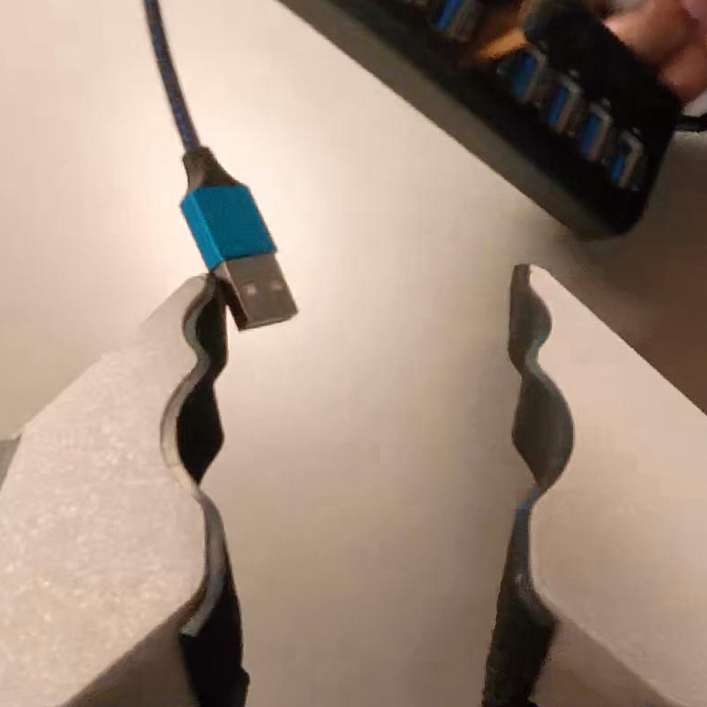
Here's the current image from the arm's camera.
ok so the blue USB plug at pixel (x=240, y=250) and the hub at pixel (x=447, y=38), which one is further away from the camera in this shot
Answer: The hub.
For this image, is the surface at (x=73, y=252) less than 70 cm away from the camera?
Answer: Yes.
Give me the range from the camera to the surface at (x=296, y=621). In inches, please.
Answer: ~8.1 in.
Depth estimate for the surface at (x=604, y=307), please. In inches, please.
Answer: ~10.1 in.
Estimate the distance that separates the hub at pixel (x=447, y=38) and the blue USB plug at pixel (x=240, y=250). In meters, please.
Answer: ~0.084 m.
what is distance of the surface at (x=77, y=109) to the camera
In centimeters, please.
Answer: ~33.6 cm.
